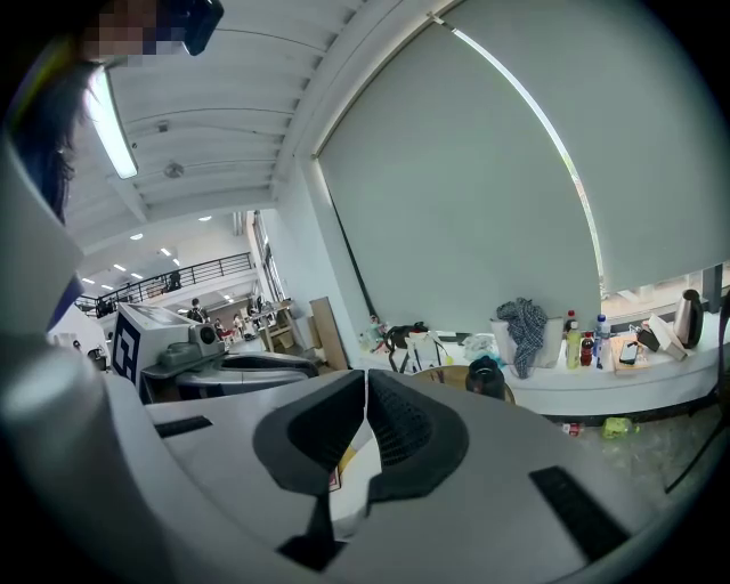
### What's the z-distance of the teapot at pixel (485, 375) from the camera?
Estimated at 0.46 metres.

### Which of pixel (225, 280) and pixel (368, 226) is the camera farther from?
Pixel (225, 280).

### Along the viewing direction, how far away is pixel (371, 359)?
I'd estimate 1.55 metres.

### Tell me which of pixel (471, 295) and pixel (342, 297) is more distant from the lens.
Pixel (342, 297) is farther.

